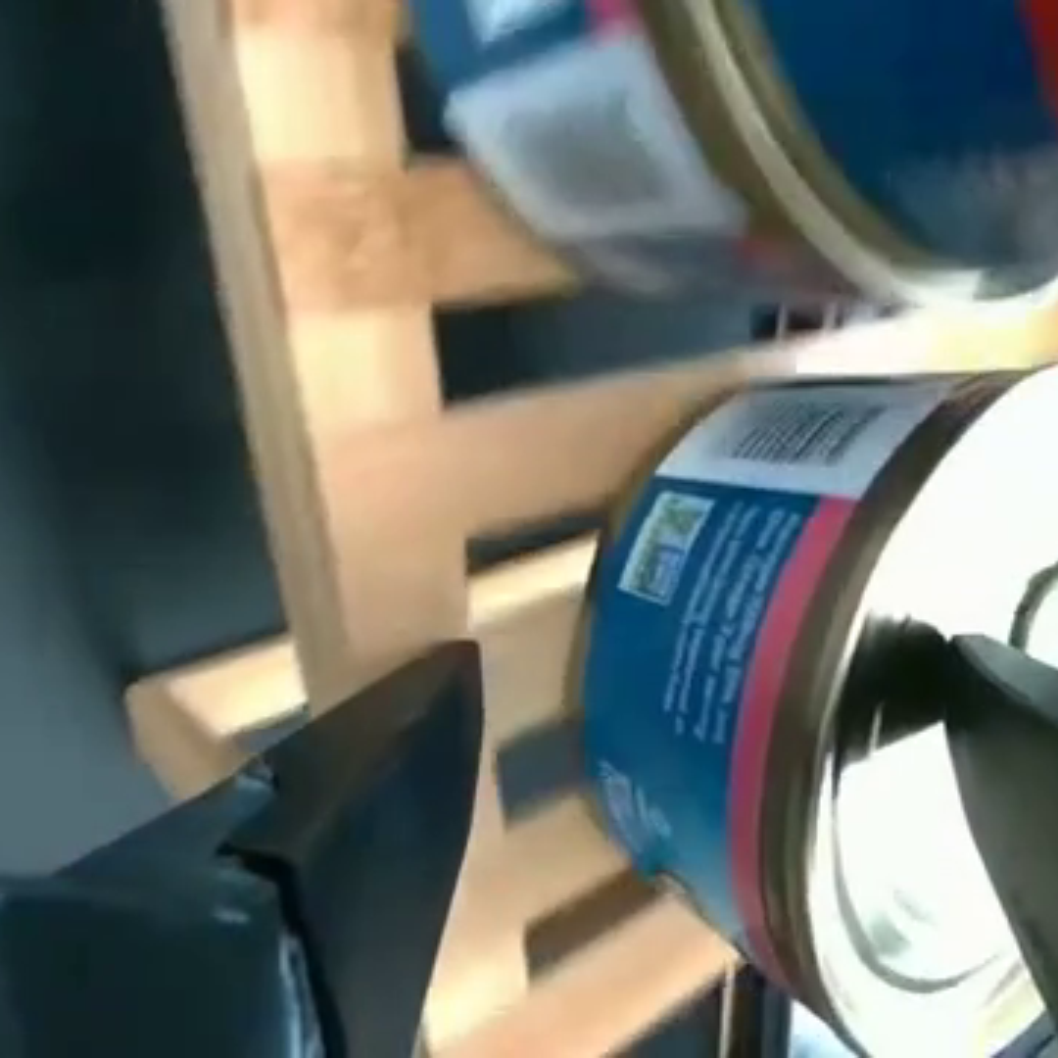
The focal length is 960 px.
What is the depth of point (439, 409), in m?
0.11
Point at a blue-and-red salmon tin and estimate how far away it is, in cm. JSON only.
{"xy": [1056, 130], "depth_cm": 6.4}
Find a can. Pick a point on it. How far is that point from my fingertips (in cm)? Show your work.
Where the fingertips would meet: pixel (696, 694), depth ~ 10.9 cm
Can: pixel (956, 504), depth ~ 10.3 cm
Forward = object depth - fingertip depth = 10.3 - 10.9 = -0.6 cm
Right of the fingertips ~ 2.8 cm
Down from the fingertips ~ -2.1 cm
Distance = sqrt(forward**2 + right**2 + down**2) = sqrt((-0.6)**2 + 2.8**2 + (-2.1)**2) = 3.6 cm
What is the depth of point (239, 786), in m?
0.07
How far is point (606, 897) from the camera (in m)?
0.14
